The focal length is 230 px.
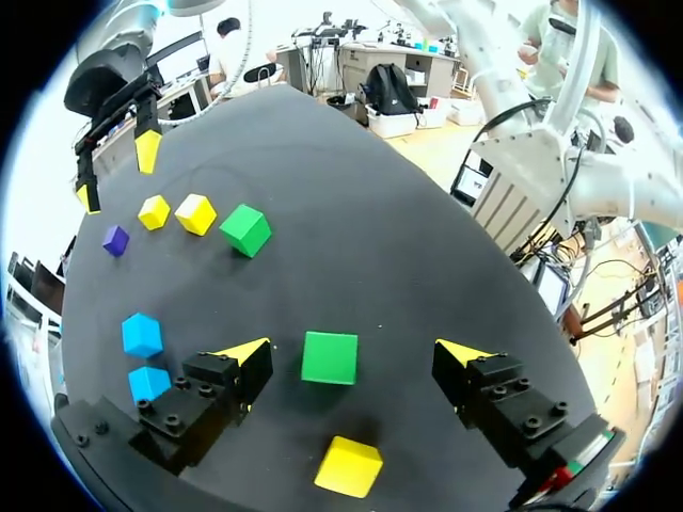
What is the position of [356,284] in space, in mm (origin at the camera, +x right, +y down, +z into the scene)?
(4, 18, 175)

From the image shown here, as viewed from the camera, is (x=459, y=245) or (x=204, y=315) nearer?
(x=204, y=315)

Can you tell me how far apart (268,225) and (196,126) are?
0.426 metres

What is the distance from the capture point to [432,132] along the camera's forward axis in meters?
1.695

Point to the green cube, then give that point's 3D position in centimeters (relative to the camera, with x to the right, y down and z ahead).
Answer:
[328,358], at (-1.3, 5.6, 11.8)

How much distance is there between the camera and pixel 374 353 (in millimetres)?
148

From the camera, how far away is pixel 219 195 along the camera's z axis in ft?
0.752

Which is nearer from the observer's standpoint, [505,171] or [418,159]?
[505,171]

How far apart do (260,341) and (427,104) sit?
230.7 centimetres

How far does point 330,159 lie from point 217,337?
230 mm

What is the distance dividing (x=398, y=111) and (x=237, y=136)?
5.165ft

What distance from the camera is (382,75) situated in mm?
1238

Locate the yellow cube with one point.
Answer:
(348, 466)

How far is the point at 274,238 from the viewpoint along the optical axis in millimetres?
197

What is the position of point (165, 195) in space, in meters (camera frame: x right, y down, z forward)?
(-0.276, -0.097, 0.239)

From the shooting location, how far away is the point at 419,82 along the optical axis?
5.144 ft

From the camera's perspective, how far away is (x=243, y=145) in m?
0.285

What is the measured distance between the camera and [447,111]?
5.623 feet

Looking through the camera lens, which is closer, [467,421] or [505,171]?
[467,421]
